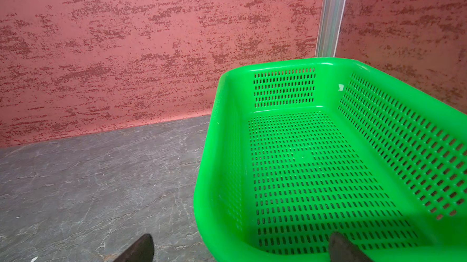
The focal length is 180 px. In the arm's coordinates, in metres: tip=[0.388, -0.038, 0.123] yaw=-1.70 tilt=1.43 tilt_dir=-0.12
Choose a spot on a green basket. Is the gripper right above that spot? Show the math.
Green basket: pixel (206, 164)
Spot straight below the gripper: (239, 259)
Offset right in the picture ≈ -0.028 m
Offset up in the picture ≈ 0.072 m
Picture right, in the arm's axes = (cos(yaw), sin(yaw)) = (cos(-1.70), sin(-1.70)) = (-0.129, -0.992)
Picture up, in the arm's axes = (-sin(yaw), cos(yaw)) = (0.992, -0.129)
Move = offset right × picture right + offset up × picture up = -0.028 × (-0.129, -0.992) + 0.072 × (0.992, -0.129) = (0.075, 0.018) m
Goal = tip + move = (0.388, -0.038) + (0.075, 0.018) = (0.463, -0.020) m
Length of the move = √(0.075² + 0.018²) = 0.077 m
Lined up (within 0.02 m)? 0.077 ≥ 0.02, so no
